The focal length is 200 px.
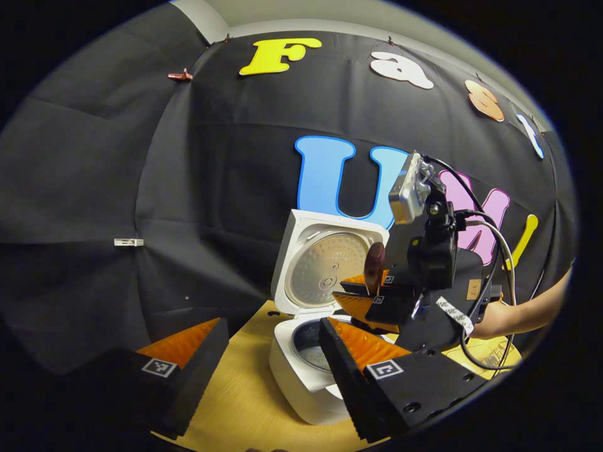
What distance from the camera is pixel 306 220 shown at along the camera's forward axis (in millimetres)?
326

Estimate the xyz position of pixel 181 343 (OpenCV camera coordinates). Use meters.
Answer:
(-0.067, 0.079, 0.082)

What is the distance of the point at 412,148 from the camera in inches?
18.54

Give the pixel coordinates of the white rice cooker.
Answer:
(308, 383)

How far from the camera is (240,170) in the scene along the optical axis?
0.553 metres

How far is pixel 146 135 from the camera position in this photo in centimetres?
42.0

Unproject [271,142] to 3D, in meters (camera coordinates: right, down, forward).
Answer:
(-0.080, -0.269, 0.521)

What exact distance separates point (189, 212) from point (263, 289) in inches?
16.30

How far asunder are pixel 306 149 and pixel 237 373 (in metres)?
0.658

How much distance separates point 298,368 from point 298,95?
2.393 ft

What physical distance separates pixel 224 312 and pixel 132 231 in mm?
495

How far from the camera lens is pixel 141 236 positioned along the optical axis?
484 millimetres

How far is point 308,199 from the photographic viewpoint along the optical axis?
54.4cm

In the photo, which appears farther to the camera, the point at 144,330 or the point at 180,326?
the point at 180,326

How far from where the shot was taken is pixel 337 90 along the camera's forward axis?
463 mm

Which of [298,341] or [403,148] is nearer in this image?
[298,341]

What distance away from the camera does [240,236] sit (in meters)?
0.611

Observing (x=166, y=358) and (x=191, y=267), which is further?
(x=191, y=267)

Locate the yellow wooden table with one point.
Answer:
(245, 402)
